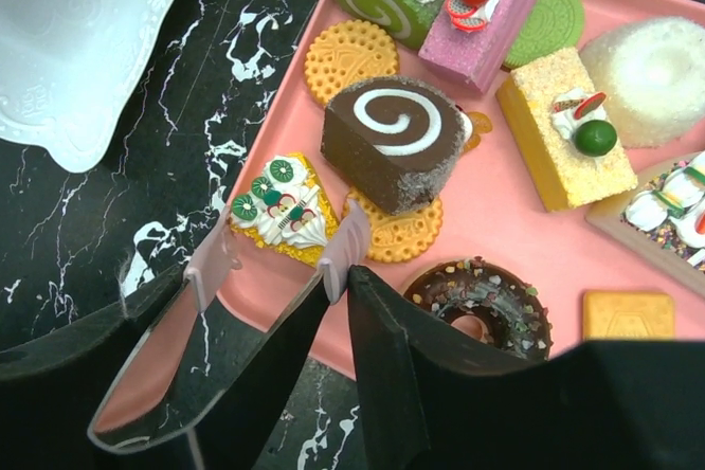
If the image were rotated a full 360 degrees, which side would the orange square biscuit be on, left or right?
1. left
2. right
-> 2. right
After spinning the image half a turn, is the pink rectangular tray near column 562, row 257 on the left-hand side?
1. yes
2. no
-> 1. yes
